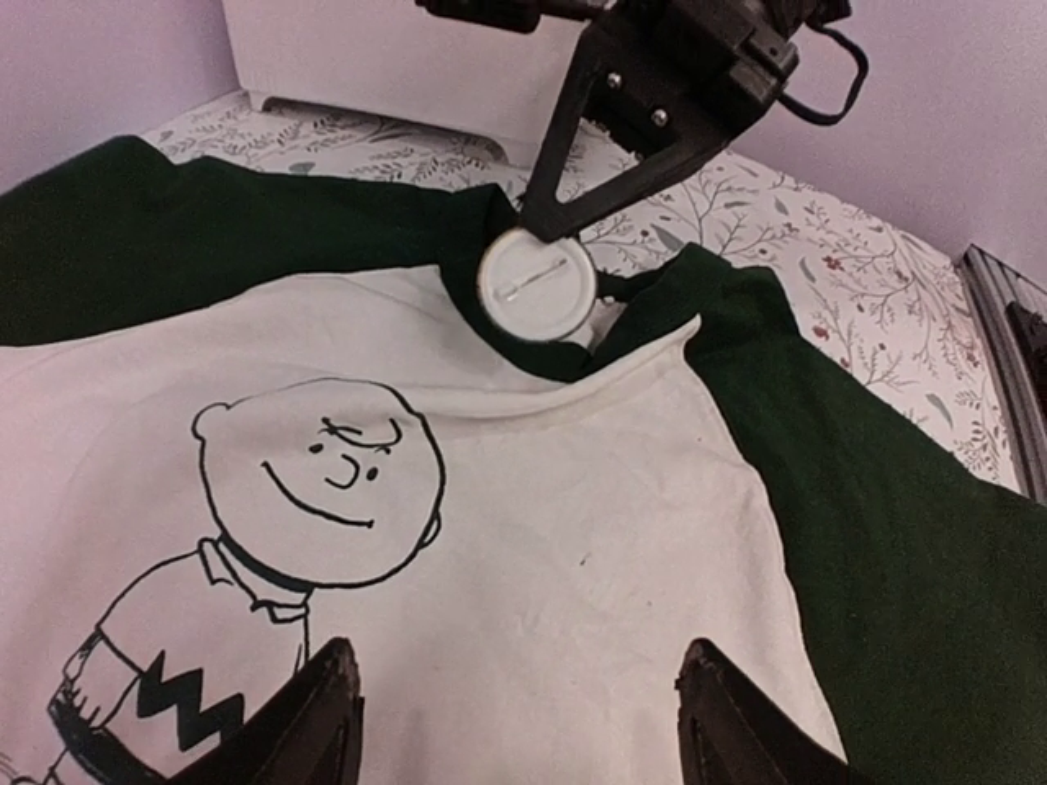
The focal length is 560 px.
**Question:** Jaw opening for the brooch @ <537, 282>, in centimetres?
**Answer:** The brooch @ <537, 282>: about 4.3 cm.

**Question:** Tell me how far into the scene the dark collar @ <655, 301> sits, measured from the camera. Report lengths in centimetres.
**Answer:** The camera is 24.4 cm from the dark collar @ <655, 301>.

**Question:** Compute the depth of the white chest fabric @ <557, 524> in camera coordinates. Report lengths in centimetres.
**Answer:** Roughly 19.1 cm from the viewpoint.

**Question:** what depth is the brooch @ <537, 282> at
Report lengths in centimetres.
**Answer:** Roughly 19.6 cm.

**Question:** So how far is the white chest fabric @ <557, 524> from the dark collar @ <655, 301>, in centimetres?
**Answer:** The distance is about 11.2 cm.

